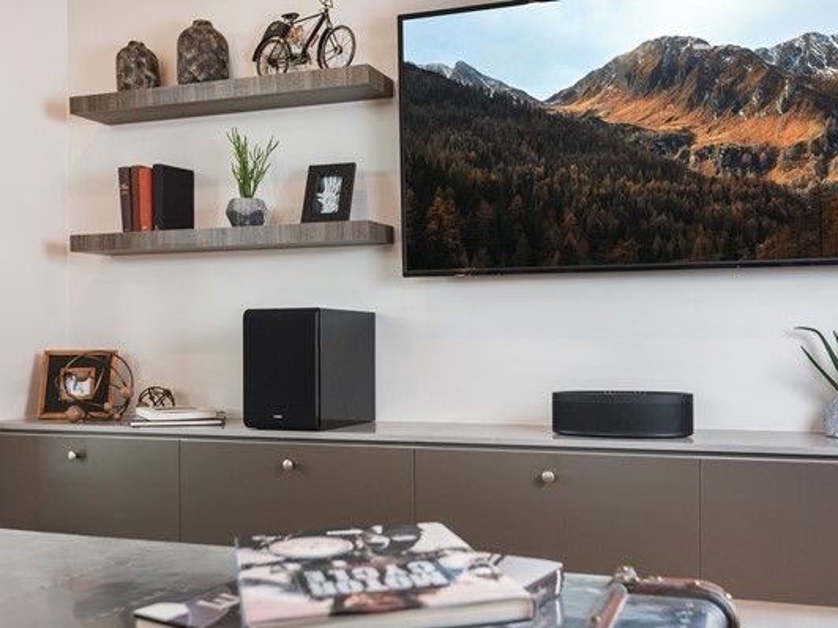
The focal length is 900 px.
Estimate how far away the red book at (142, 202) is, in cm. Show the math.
Edges: (142, 165), (143, 231)
Actual span ≈ 21.8 cm
Span in the image = √((143 - 142)² + (231 - 165)²) = 66 px
Distance from the camera = focal length · actual span / span in the image = 900 · 21.8 / 66 = 297.3 cm
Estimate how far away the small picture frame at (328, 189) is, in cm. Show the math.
Edges: (328, 164), (328, 222)
Actual span ≈ 18.2 cm
Span in the image = 222 - 164 = 58 px
Distance from the camera = focal length · actual span / span in the image = 900 · 18.2 / 58 = 282.4 cm
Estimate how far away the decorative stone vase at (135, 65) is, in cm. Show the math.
Edges: (135, 40), (135, 90)
Actual span ≈ 16.7 cm
Span in the image = 90 - 40 = 50 px
Distance from the camera = focal length · actual span / span in the image = 900 · 16.7 / 50 = 300.6 cm
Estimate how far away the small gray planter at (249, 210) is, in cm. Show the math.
Edges: (225, 212), (268, 212)
Actual span ≈ 13.5 cm
Span in the image = 268 - 225 = 43 px
Distance from the camera = focal length · actual span / span in the image = 900 · 13.5 / 43 = 282.6 cm
